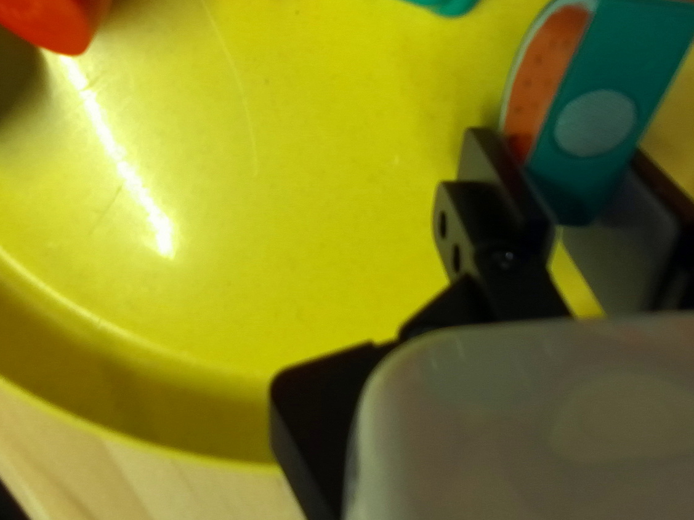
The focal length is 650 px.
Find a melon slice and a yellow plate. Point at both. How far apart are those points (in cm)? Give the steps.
Melon slice: pixel (637, 50), depth ≈ 12.0 cm
Yellow plate: pixel (159, 359), depth ≈ 19.5 cm
Offset across the image ≈ 12.6 cm
Depth offset = 19.5 - 12.0 = 7.5 cm
Straight-line distance = √(offset across the image² + depth offset²) = √(12.6² + 7.5²) = 14.7 cm
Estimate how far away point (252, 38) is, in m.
0.159
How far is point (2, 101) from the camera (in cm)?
16.9
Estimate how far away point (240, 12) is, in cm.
15.7
